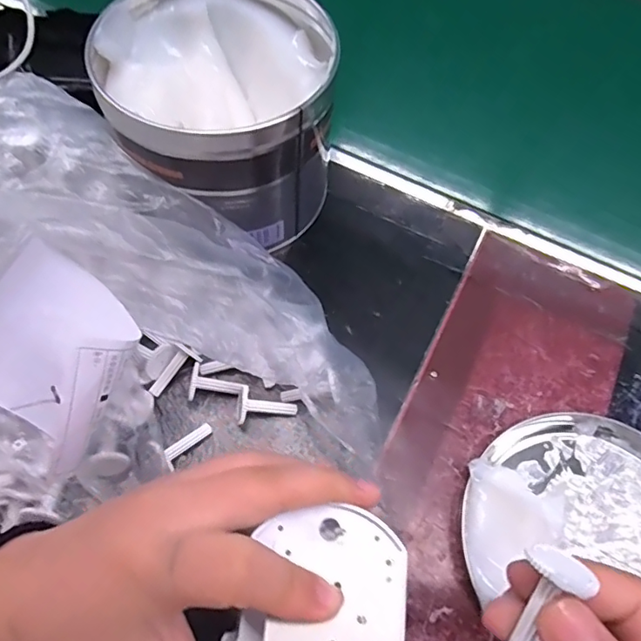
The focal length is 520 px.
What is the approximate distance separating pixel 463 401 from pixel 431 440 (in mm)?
30

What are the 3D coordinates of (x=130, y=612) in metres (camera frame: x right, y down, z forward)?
(-0.060, 0.092, 0.160)

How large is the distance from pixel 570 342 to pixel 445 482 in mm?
118

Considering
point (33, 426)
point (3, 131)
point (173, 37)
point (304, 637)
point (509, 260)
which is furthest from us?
point (509, 260)

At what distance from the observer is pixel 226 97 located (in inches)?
12.62

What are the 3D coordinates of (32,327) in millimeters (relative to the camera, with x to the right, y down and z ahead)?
(-131, 3, 233)

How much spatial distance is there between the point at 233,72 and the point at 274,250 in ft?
0.364

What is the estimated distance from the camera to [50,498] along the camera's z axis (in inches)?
9.75

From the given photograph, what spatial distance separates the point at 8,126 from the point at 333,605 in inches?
11.36

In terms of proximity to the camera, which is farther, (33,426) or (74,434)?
(33,426)

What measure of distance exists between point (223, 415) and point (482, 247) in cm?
19.6

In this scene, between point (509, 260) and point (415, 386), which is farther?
point (509, 260)

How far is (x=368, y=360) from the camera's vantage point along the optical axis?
30.3 cm

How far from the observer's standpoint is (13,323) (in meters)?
0.227

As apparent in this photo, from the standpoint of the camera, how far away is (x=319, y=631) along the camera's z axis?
0.162 meters

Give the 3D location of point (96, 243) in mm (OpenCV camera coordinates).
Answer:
(-98, -34, 228)

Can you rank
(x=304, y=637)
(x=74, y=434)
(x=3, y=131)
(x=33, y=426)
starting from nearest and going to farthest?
1. (x=304, y=637)
2. (x=74, y=434)
3. (x=33, y=426)
4. (x=3, y=131)

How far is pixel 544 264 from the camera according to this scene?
34.6cm

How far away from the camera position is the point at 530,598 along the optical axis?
15.8 cm

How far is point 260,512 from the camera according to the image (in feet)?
0.587

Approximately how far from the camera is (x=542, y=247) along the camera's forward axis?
354mm

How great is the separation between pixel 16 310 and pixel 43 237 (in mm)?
35
